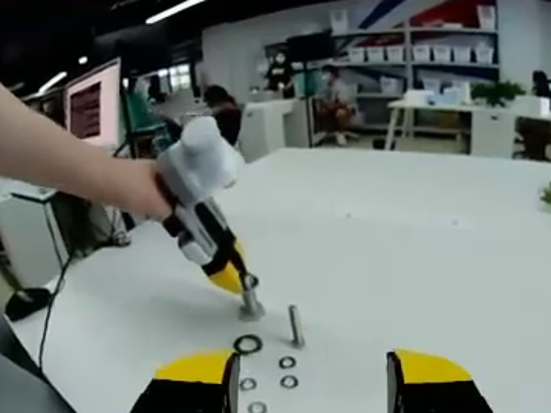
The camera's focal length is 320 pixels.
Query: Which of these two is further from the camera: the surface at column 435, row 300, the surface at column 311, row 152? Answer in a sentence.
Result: I'd go with the surface at column 311, row 152.
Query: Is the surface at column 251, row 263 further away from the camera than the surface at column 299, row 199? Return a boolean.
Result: False
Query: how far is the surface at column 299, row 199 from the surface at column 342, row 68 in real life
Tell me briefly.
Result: Just about 5310 mm.
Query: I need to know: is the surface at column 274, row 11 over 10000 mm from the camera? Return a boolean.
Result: False
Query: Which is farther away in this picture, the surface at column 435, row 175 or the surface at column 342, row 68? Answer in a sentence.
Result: The surface at column 342, row 68 is further.
